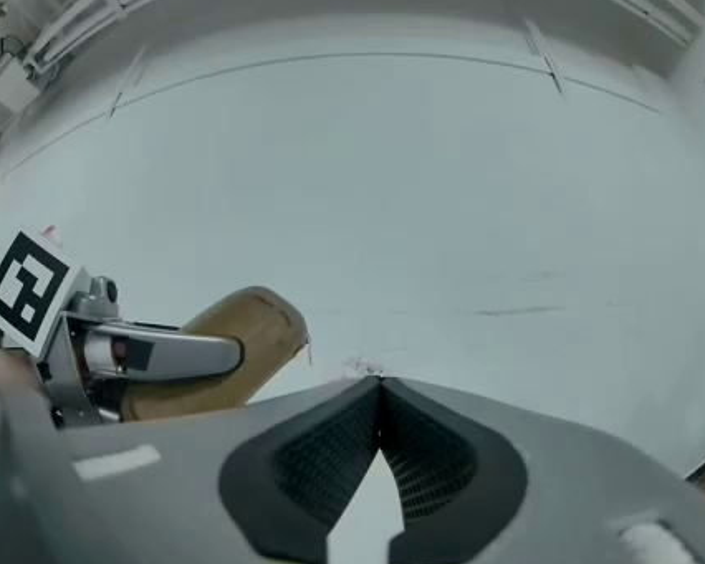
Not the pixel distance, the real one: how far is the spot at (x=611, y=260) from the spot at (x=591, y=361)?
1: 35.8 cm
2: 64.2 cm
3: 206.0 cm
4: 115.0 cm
1

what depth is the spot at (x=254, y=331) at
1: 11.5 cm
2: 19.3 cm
2

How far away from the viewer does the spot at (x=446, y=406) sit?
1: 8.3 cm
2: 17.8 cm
1

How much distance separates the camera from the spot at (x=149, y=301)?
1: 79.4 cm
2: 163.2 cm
1

